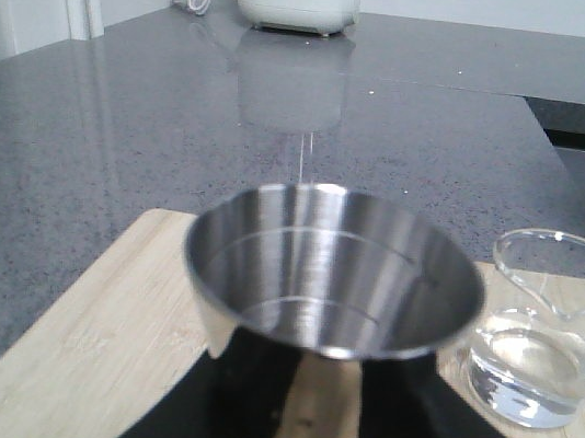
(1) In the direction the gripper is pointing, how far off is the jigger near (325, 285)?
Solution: Something like 1.1 cm.
